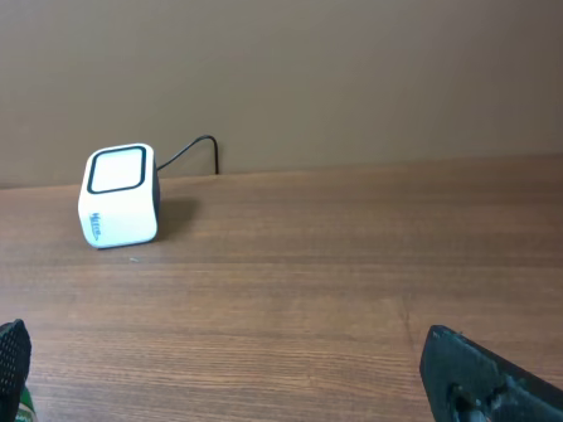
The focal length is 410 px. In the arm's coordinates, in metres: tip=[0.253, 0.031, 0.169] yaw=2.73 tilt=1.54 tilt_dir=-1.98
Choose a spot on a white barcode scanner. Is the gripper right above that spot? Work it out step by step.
White barcode scanner: pixel (119, 199)
Spot straight below the gripper: below the image
Offset right in the image ≈ -0.144 m
Offset up in the image ≈ 0.352 m
Image right, in the arm's axes = (cos(yaw), sin(yaw)) = (cos(2.73), sin(2.73)) = (-0.916, 0.400)
Image up, in the arm's axes = (-sin(yaw), cos(yaw)) = (-0.400, -0.916)
Move = offset right * image right + offset up * image up = -0.144 * (-0.916, 0.400) + 0.352 * (-0.400, -0.916) = (-0.009, -0.380) m
Goal = tip + move = (0.253, 0.031) + (-0.009, -0.380) = (0.244, -0.349) m
Length of the move = sqrt((-0.009)^2 + (-0.380)^2) = 0.380 m
Lined up (within 0.02 m)? 0.380 >= 0.02, so no
